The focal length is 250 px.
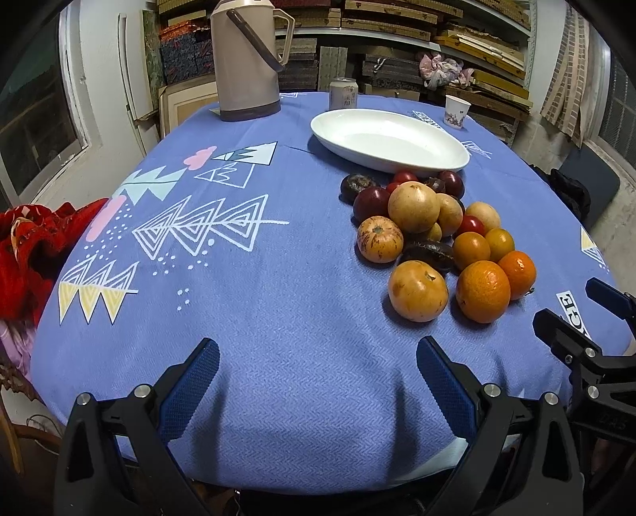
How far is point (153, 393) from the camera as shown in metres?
0.062

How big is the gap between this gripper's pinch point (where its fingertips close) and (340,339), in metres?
0.034

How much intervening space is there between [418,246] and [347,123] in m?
0.336

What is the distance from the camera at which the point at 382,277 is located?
19.4 cm

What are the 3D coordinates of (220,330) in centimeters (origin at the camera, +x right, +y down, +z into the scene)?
(-7.1, 4.3, 16.2)

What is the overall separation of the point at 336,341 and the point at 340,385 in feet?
0.101

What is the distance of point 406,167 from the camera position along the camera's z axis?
0.837ft

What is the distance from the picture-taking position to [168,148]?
382 millimetres

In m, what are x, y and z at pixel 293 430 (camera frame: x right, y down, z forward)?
(-0.015, 0.094, 0.120)

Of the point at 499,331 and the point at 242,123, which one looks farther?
the point at 242,123

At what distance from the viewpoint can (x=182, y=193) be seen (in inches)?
10.95

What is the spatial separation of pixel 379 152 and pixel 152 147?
162.4cm

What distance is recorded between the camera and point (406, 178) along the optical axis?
0.830ft

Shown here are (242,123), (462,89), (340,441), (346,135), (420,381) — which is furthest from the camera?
(462,89)

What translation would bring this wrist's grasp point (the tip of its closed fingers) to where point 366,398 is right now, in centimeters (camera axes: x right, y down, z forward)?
(2.9, 4.4, 0.2)

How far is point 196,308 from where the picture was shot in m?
0.173

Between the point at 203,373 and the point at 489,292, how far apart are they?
18.3 cm

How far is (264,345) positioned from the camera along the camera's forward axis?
156 mm

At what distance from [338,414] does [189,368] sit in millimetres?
90

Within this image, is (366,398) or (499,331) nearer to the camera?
(366,398)

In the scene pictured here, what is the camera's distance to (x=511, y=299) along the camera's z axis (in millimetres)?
167

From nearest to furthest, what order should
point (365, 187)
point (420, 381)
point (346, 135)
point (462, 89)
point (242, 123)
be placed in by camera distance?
point (420, 381) < point (365, 187) < point (346, 135) < point (242, 123) < point (462, 89)

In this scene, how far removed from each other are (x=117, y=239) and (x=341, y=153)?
303mm

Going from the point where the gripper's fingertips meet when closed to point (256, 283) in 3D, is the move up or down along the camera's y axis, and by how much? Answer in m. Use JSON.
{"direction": "up", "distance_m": 0.024}

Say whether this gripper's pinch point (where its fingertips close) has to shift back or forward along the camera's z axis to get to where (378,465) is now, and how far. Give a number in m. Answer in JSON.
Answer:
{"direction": "back", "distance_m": 0.026}

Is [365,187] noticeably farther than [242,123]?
No

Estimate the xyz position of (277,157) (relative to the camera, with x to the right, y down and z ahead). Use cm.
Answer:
(-6.2, -16.7, 33.0)
